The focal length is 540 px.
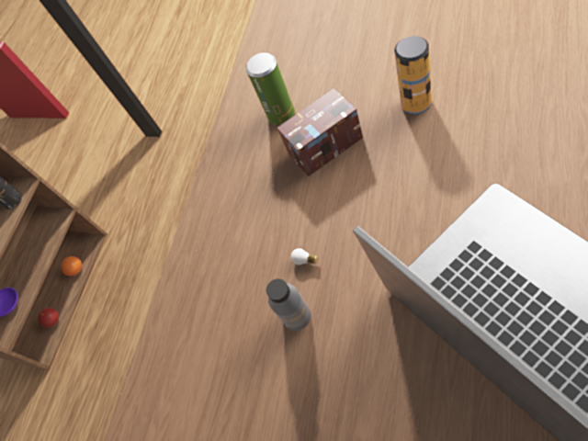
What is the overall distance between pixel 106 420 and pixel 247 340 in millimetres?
1174

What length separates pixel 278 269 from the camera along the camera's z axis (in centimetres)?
86.0

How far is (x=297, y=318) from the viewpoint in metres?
0.77

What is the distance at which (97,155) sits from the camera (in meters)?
2.35

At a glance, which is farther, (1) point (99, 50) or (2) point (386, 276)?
(1) point (99, 50)

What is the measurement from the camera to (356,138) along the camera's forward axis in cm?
93.3

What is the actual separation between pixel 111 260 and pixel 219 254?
129.0 centimetres

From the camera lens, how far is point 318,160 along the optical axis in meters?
0.92

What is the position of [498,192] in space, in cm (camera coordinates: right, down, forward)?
(30.6, -4.2, 81.6)

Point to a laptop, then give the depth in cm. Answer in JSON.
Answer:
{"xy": [510, 299], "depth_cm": 73.6}

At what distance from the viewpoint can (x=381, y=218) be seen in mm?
859

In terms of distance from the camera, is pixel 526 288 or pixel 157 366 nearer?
pixel 526 288

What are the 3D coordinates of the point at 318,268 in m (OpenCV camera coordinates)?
(0.038, 0.075, 0.844)

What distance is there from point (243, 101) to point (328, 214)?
319 mm

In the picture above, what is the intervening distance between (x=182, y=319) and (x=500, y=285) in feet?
1.57

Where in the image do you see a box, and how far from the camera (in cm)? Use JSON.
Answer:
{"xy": [321, 131], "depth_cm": 87.3}

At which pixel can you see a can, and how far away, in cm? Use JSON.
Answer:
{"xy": [413, 74], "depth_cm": 85.2}

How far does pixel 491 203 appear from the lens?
810 millimetres

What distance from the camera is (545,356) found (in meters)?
0.69

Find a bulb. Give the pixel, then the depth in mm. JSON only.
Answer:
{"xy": [303, 257], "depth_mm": 836}
